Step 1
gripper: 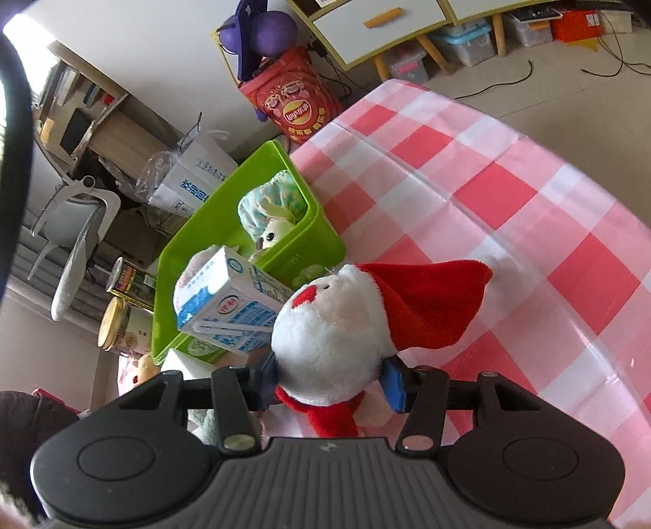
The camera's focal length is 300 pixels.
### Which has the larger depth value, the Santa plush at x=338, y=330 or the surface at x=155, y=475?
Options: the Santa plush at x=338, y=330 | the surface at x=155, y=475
the Santa plush at x=338, y=330

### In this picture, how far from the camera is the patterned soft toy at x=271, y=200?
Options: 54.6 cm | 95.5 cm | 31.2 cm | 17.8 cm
31.2 cm

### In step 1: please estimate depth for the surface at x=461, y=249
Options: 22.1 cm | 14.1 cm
22.1 cm

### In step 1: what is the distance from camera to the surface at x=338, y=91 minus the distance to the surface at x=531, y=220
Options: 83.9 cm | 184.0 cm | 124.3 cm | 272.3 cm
83.9 cm

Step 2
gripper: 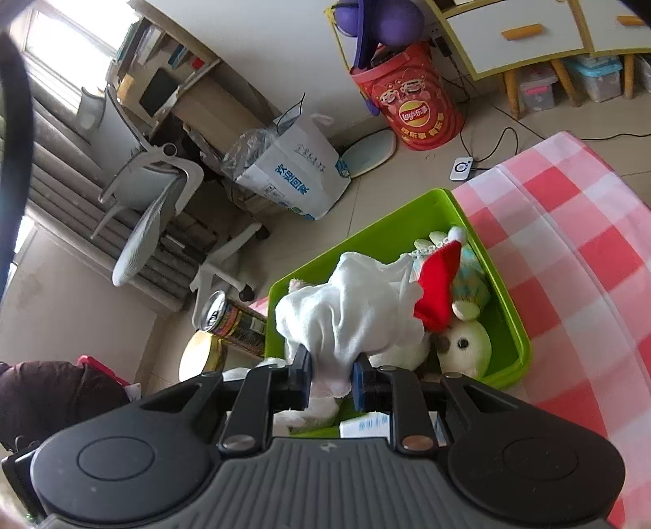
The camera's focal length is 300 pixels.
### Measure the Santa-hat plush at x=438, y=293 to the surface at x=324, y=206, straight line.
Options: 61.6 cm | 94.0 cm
94.0 cm

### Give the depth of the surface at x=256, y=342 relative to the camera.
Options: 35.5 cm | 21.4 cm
35.5 cm

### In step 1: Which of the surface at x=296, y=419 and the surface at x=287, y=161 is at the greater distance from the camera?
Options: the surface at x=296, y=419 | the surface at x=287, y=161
the surface at x=287, y=161

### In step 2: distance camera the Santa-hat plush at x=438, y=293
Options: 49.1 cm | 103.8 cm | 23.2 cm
23.2 cm

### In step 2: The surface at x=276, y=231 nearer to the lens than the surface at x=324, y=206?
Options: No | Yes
No

